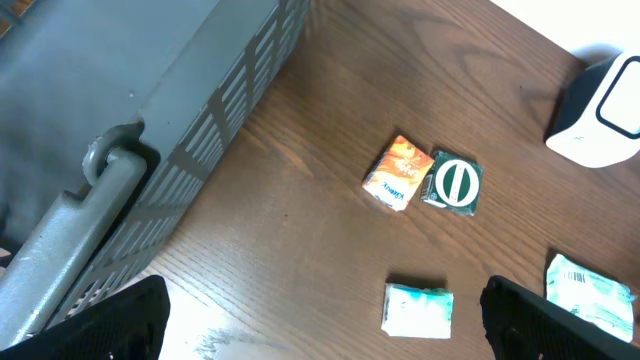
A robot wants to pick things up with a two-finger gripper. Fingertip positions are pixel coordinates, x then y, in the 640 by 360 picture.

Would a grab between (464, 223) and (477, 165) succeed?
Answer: No

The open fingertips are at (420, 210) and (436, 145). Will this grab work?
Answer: Yes

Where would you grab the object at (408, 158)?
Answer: [[419, 206], [435, 148]]

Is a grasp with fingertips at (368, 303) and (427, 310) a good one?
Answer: No

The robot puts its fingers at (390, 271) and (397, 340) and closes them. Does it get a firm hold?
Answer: Yes

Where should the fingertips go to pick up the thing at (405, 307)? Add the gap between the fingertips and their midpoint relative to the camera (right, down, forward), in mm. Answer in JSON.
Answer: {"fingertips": [[409, 340], [414, 276]], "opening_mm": 72, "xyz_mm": [104, 148, 377]}

